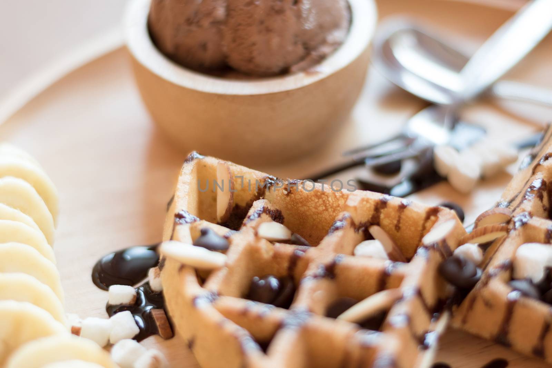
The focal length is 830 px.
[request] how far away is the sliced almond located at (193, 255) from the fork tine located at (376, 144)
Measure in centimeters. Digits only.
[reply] 10.3
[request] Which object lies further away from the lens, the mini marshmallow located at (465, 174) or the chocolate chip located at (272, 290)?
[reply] mini marshmallow
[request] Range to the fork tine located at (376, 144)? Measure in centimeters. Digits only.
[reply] 28.2
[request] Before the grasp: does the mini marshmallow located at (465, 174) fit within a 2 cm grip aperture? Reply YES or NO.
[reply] YES
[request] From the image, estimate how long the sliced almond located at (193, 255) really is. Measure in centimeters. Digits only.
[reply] 1.6
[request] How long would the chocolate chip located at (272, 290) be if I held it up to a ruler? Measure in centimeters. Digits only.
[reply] 1.1
